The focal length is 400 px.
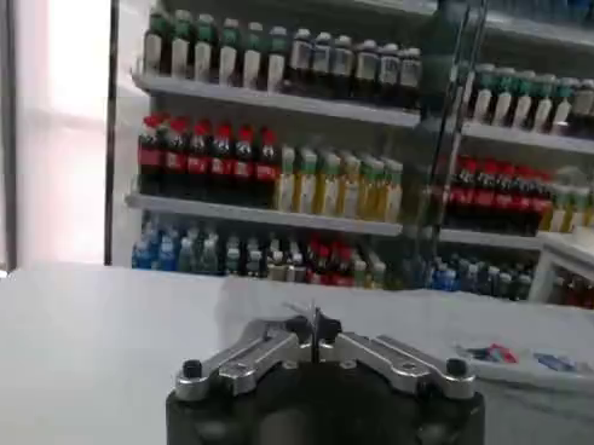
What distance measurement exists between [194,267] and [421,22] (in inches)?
43.50

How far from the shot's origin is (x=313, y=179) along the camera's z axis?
50.80 inches

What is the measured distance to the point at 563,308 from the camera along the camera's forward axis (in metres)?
0.607

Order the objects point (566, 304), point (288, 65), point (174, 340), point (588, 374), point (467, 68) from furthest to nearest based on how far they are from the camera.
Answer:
1. point (566, 304)
2. point (288, 65)
3. point (467, 68)
4. point (588, 374)
5. point (174, 340)

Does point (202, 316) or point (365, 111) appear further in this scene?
point (365, 111)

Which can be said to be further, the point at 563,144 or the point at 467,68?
the point at 563,144

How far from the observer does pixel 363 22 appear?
1.407 metres

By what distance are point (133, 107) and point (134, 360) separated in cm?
100.8

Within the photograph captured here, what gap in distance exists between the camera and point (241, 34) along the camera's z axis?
1210 millimetres

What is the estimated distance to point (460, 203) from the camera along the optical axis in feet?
4.531

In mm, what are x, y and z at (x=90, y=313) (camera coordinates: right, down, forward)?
(-212, 94, 401)

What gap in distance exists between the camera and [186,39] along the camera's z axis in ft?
3.866

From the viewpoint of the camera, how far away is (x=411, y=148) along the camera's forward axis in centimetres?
134.4

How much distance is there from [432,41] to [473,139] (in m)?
0.507

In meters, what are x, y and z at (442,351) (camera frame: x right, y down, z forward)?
(0.156, 0.139, 0.430)

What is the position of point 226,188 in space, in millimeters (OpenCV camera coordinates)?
(-225, -110, 1276)

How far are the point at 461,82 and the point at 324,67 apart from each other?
40.2 centimetres

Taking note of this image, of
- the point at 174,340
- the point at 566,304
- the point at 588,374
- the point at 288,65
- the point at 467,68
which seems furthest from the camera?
the point at 566,304

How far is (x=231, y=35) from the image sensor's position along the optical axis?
3.949ft

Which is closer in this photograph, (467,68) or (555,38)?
(467,68)

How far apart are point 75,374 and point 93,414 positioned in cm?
5.2

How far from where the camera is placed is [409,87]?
1305mm

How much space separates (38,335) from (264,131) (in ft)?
3.369
